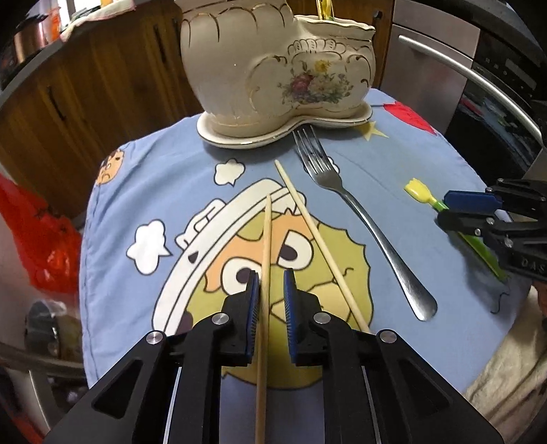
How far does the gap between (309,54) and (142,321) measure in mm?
222

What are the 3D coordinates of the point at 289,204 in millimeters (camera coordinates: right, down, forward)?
(12, -13, 159)

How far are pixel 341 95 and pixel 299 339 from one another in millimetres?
183

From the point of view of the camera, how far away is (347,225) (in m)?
0.148

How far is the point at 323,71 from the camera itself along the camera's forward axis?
13.8 cm

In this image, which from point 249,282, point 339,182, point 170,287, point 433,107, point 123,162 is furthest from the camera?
point 433,107

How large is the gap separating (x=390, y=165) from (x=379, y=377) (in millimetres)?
182

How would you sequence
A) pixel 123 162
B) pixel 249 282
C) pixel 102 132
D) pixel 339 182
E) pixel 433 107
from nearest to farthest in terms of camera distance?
pixel 249 282 < pixel 339 182 < pixel 123 162 < pixel 433 107 < pixel 102 132

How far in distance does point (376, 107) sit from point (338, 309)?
0.865 ft

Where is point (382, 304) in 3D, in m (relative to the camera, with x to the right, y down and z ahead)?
(0.067, 0.051, 0.115)

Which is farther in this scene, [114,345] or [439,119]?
[439,119]

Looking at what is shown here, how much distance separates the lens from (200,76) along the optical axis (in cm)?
12.3

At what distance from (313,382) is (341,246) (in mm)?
88

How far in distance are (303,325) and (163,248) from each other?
114 millimetres

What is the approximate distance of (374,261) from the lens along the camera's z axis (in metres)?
0.131

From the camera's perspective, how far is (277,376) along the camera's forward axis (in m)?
0.097

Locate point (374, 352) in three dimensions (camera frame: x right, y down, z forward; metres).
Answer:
(0.037, 0.047, 0.062)

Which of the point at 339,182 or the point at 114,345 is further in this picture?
the point at 339,182

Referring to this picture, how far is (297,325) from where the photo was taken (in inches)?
3.12

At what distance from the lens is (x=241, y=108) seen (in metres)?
0.147

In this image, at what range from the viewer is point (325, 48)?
124 millimetres

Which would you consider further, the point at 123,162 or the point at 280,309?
the point at 123,162

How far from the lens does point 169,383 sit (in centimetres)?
5.3
